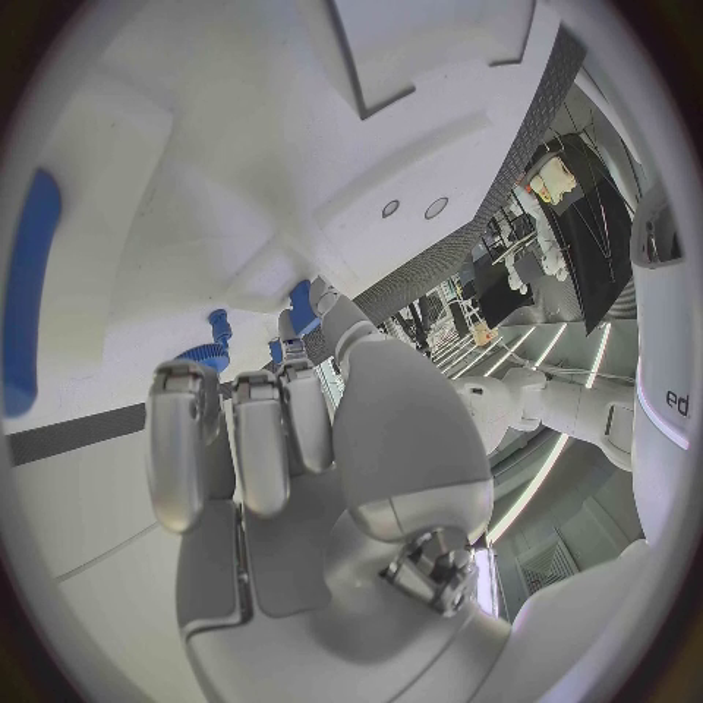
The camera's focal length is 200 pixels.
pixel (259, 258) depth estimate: 10.0 cm.
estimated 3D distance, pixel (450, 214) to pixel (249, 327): 20.7 cm.
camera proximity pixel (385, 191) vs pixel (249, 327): Pixel (385, 191).
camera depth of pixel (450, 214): 15.5 cm.
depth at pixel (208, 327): 12.6 cm.
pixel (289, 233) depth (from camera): 9.6 cm.
